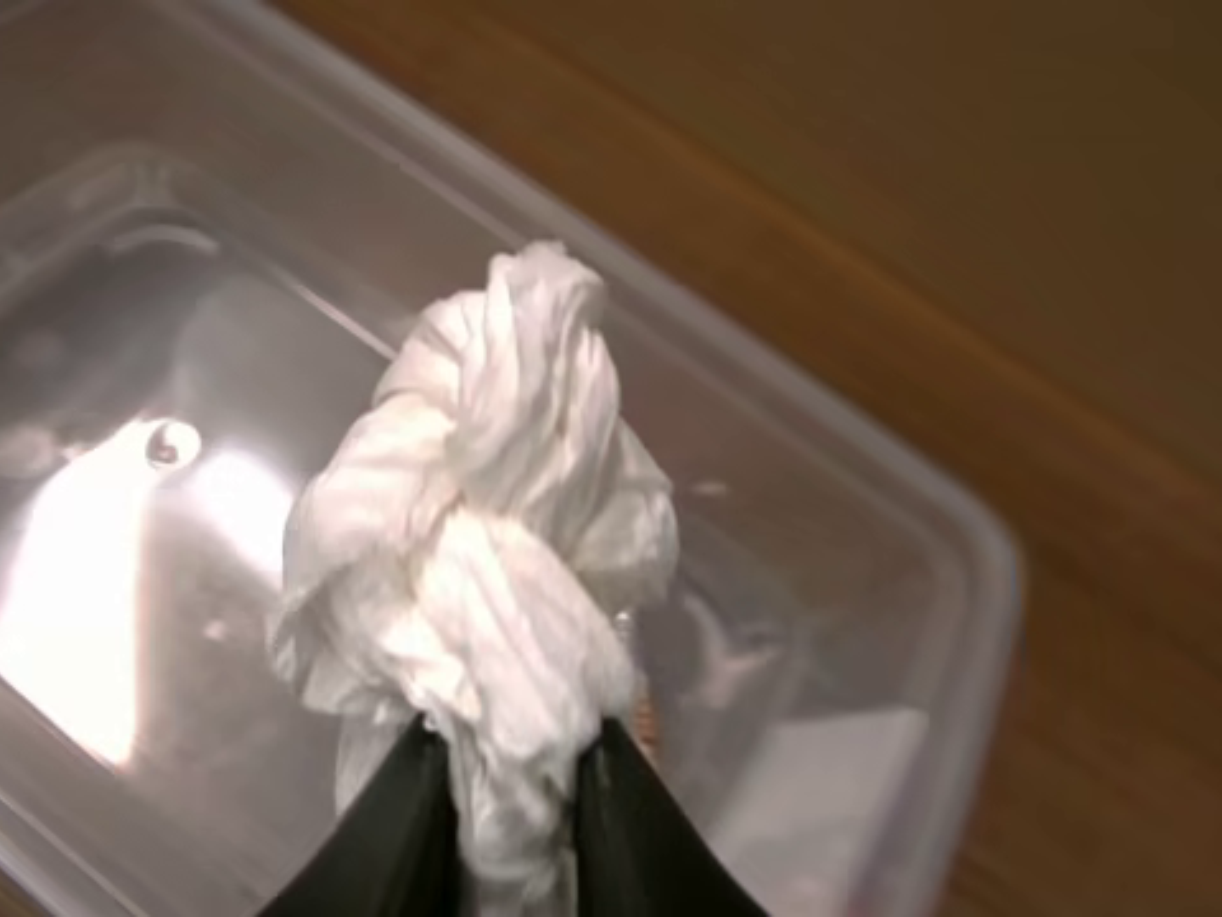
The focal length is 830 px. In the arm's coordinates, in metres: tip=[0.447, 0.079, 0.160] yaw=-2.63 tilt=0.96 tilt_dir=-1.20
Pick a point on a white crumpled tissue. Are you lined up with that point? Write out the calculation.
White crumpled tissue: pixel (482, 574)
Spot straight below the gripper: (515, 753)
Gap right in the picture ≈ -0.007 m
Gap up in the picture ≈ 0.016 m
Picture right, in the arm's axes = (cos(yaw), sin(yaw)) = (cos(-2.63), sin(-2.63)) = (-0.872, -0.490)
Picture up, in the arm's axes = (-sin(yaw), cos(yaw)) = (0.490, -0.872)
Move = gap right · picture right + gap up · picture up = -0.007 · (-0.872, -0.490) + 0.016 · (0.490, -0.872) = (0.014, -0.011) m
Target = tip + move = (0.447, 0.079) + (0.014, -0.011) = (0.461, 0.068) m
Distance to move = √(0.014² + (-0.011)²) = 0.018 m
Lined up (within 0.02 m)? 0.018 < 0.02, so yes
